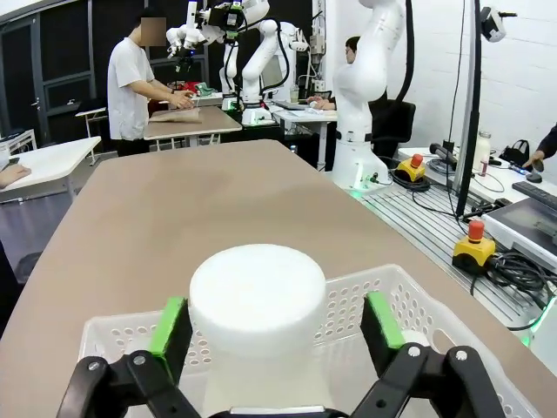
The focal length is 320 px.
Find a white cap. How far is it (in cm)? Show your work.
Position in the image: (258, 295)
Edge pixels: (190, 300), (325, 300)
Size in the image = 325 - 190 = 135 px
Real size ≈ 5.1 cm
Distance = focal length * real size / size in the image = 320 * 5.1 / 135 = 12.1 cm
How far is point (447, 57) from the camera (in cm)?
251.6
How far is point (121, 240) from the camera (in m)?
0.475
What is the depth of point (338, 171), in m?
0.988
